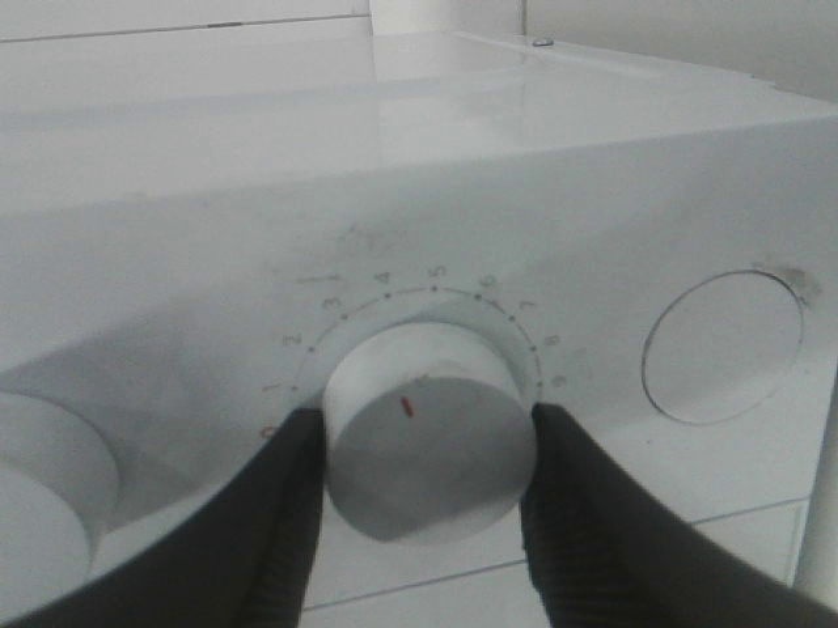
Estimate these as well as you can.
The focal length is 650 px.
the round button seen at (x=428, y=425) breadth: 3.4 cm
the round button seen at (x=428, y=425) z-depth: 10.6 cm
